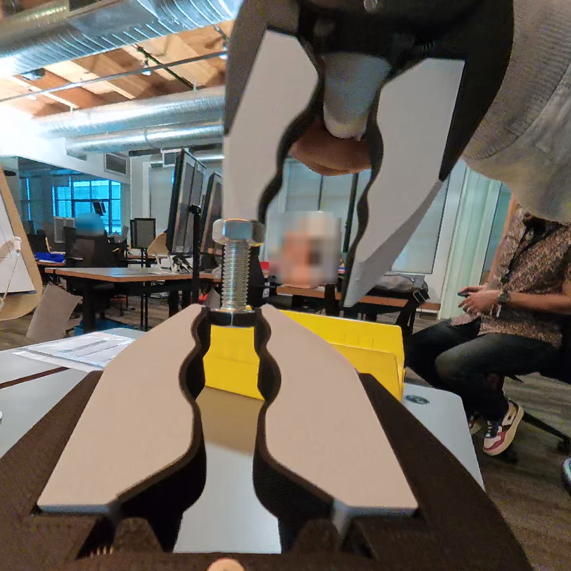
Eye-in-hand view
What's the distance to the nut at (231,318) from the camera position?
12.8 cm.

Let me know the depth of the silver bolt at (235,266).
The camera is 13.4 cm from the silver bolt at (235,266).

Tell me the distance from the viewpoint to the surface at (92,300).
243.7 cm or so.

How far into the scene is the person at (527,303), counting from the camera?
Estimated at 176.1 cm.

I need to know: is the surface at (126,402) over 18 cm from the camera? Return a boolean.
false

